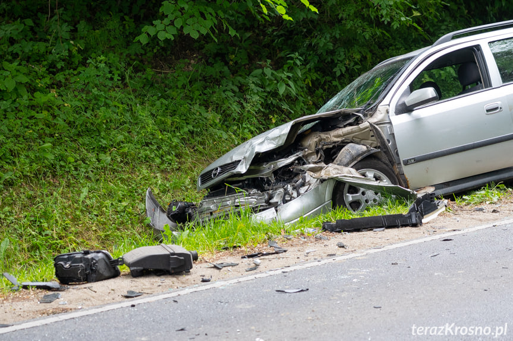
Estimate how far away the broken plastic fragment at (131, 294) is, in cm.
734.8
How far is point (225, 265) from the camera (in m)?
8.758
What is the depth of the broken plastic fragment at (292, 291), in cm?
713.3
